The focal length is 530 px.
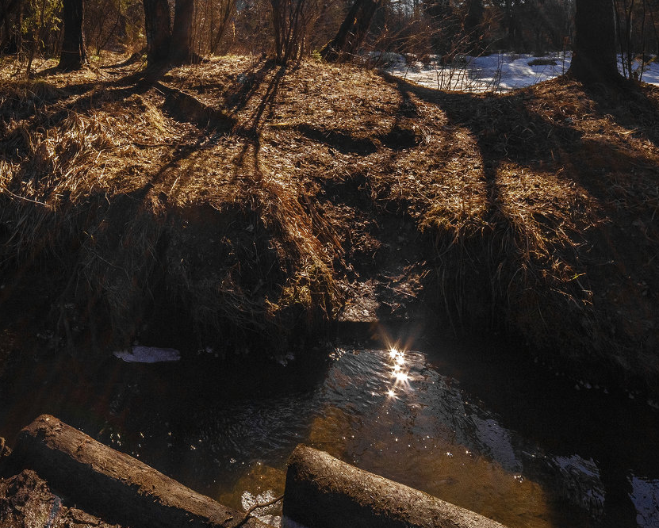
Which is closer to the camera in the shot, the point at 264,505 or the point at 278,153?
the point at 264,505

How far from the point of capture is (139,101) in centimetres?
566

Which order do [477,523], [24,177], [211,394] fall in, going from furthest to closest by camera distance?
[24,177] > [211,394] > [477,523]

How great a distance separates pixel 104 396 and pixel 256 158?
2.53 m

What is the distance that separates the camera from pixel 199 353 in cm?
377

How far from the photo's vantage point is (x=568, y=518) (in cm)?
282

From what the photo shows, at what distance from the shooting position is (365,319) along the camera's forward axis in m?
4.12

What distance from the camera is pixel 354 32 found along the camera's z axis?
895cm

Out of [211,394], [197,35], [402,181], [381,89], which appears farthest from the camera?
[197,35]

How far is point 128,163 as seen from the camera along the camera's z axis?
15.0ft

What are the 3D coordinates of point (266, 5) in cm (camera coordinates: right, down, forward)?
(-114, -463, 926)

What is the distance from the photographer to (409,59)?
33.2 feet

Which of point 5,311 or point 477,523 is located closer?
point 477,523

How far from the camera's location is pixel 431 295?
4.24 m

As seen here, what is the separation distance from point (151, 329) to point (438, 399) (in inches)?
82.6

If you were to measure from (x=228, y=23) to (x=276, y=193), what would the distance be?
252 inches

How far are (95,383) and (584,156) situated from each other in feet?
14.9

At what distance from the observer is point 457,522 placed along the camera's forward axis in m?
2.22

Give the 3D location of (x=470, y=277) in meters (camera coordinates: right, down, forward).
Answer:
(1.10, 0.10, 4.18)

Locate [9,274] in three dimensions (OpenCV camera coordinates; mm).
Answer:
(-2550, 85, 4085)

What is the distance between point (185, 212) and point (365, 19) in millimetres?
6421

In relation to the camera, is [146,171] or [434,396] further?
[146,171]

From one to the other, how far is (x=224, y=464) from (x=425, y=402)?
1377 millimetres
